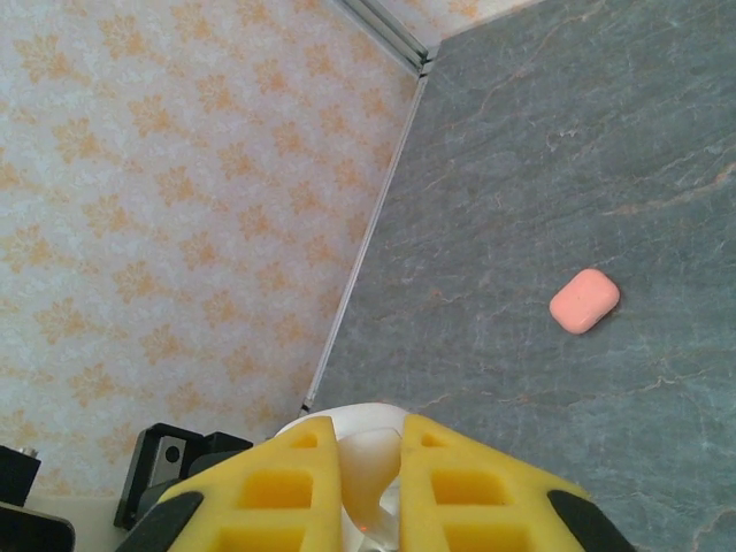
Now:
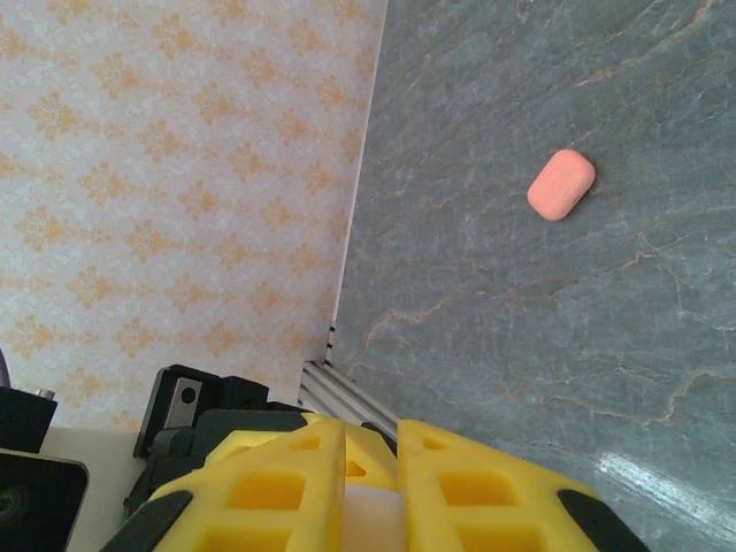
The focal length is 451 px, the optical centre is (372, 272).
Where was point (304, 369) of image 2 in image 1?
hidden
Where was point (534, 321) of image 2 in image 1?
[544, 430]
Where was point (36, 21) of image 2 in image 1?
[89, 51]
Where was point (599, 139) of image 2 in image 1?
[623, 265]
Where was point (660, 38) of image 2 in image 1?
[684, 189]
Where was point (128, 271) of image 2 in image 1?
[106, 311]
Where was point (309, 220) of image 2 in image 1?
[302, 290]
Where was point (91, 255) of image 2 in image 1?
[72, 287]
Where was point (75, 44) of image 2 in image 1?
[120, 79]
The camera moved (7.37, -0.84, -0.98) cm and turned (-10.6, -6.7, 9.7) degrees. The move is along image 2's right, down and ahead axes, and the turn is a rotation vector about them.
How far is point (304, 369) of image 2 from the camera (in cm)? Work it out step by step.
In image 1: hidden, so can't triangulate
Depth by eye: about 81.5 cm
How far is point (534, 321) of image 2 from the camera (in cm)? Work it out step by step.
In image 1: (544, 430)
Lens distortion: small
With the camera's turn undone = (544, 430) rotated by (10.6, 6.7, -9.7) degrees = (617, 312)
Disparity in x = 617 - 534 = 83 px
Pixels from centre = 617 - 372 = 245 px
Depth = (focal length * move right - pixels from centre * move ahead) / disparity = (451 * 7.37 - 245 * (-0.98)) / 83 = (3323.87 - (-240.1)) / 83 = 3563.97 / 83 = 42.9 cm
